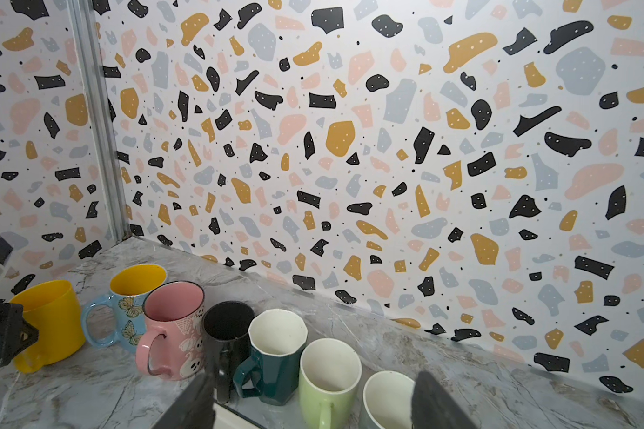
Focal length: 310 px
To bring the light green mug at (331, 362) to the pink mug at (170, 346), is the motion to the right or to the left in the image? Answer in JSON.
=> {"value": "left"}
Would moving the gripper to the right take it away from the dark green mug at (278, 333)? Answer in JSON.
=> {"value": true}
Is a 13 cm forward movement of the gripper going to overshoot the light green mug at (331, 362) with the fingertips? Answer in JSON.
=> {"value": false}
